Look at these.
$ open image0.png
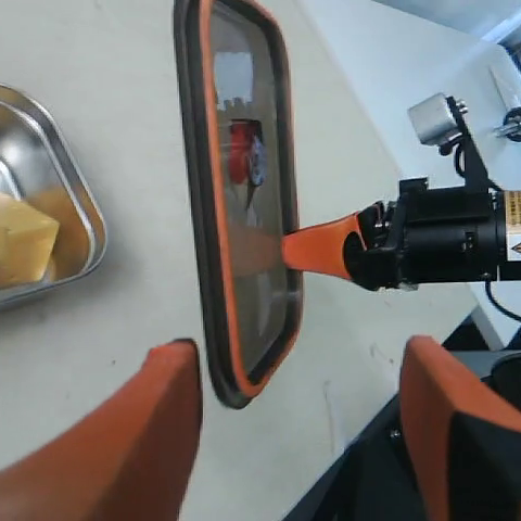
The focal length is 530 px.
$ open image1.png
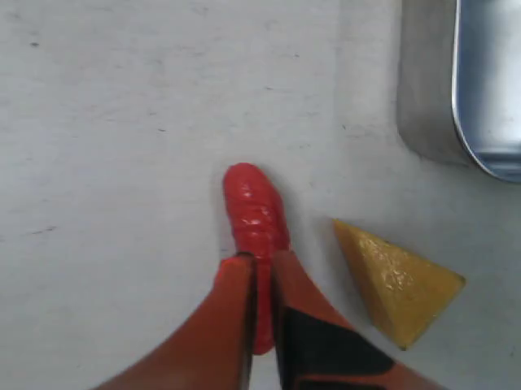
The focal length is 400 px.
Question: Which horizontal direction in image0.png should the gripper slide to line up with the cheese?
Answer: left

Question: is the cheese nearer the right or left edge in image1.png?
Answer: right

